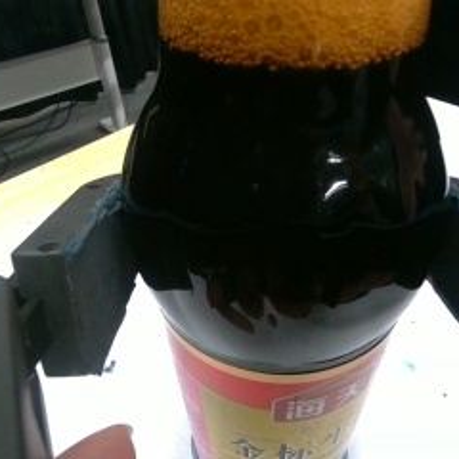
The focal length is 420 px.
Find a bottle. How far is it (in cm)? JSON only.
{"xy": [285, 176], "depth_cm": 6.5}
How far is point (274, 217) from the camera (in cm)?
6.8
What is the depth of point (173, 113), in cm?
7.0
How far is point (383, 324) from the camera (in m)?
0.09
